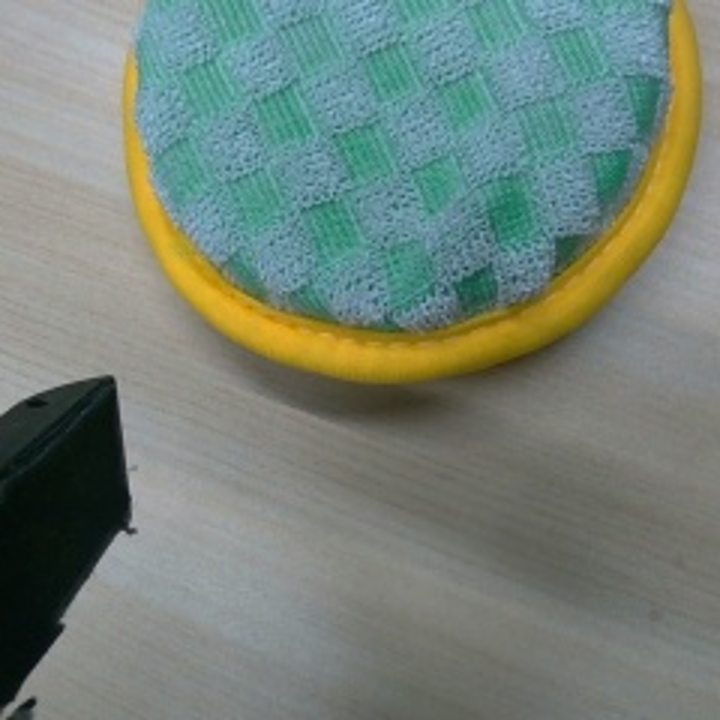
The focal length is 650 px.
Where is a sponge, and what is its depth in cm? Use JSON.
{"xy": [409, 166], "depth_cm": 11.7}
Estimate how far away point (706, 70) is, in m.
0.146
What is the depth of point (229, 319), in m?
0.129
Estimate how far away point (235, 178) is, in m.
0.120
